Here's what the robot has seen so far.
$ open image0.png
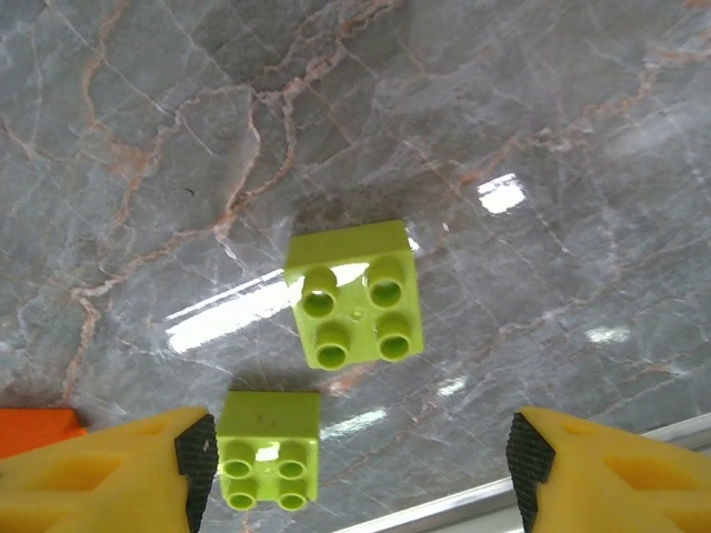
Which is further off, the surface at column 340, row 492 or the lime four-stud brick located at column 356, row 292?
Measured from the camera, the farther of the surface at column 340, row 492 and the lime four-stud brick located at column 356, row 292 is the surface at column 340, row 492.
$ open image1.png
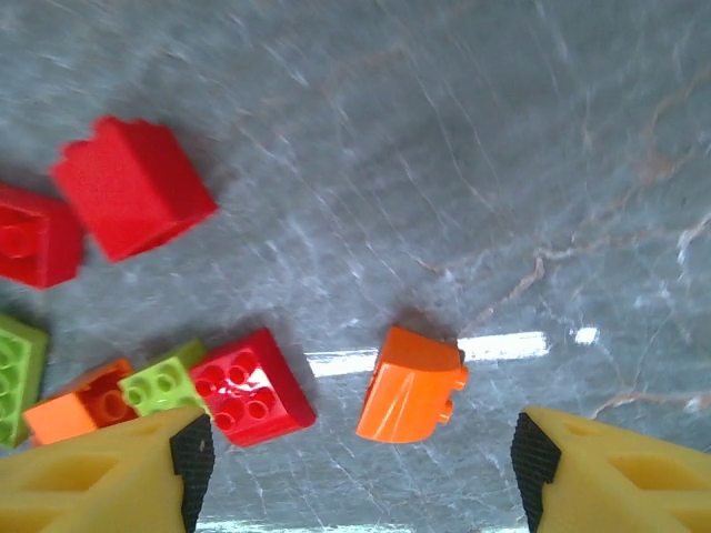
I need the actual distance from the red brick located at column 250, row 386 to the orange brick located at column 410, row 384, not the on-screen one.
A string stretched from the red brick located at column 250, row 386 to the orange brick located at column 410, row 384 would measure 6.5 cm.
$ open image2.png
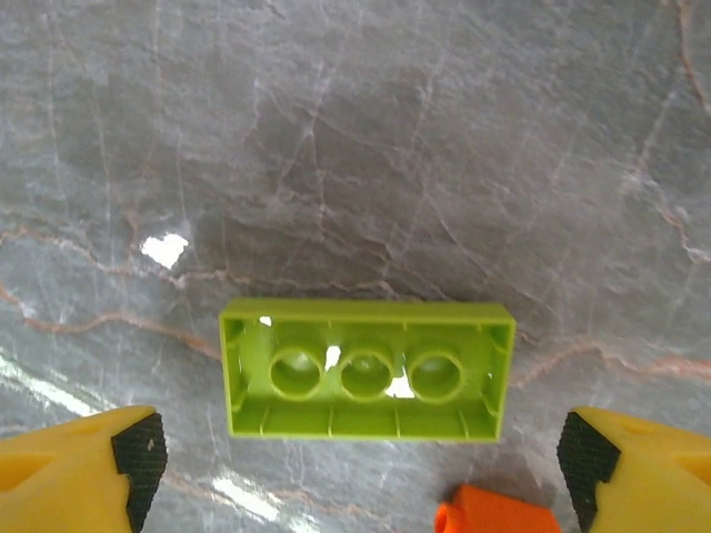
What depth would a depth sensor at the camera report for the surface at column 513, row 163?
From the viewpoint of this photo, the surface at column 513, row 163 is 9.7 cm away.
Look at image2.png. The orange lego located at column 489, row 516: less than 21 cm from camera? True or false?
True.
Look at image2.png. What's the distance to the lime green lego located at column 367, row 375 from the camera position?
Measured from the camera, the lime green lego located at column 367, row 375 is 10.4 cm away.
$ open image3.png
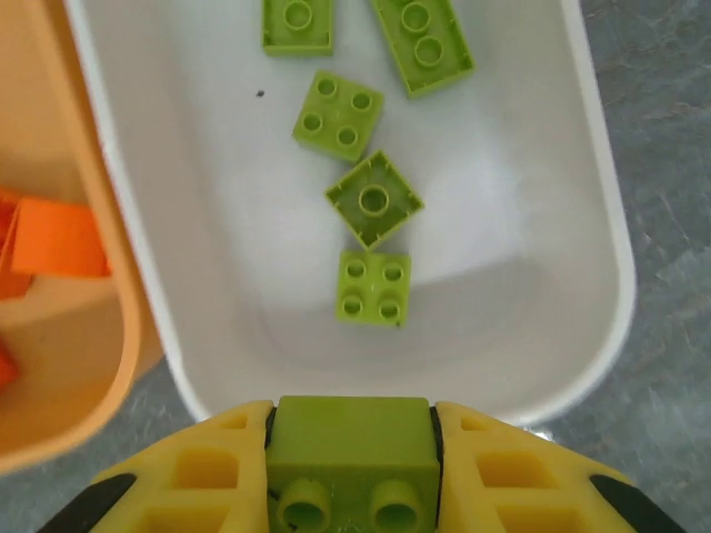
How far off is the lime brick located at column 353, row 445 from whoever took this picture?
Relative to the camera, the lime brick located at column 353, row 445 sits at a depth of 7.1 cm.
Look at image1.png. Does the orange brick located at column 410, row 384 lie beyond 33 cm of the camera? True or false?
False.
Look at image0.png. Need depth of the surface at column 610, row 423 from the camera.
Measured from the camera, the surface at column 610, row 423 is 16.0 cm away.
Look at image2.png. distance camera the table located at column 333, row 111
The photo places the table located at column 333, row 111 at a depth of 9.4 cm.
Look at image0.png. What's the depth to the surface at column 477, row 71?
The surface at column 477, row 71 lies at roughly 10.1 cm from the camera.
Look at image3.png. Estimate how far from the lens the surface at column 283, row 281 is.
The z-distance from the camera to the surface at column 283, row 281 is 21.1 cm.
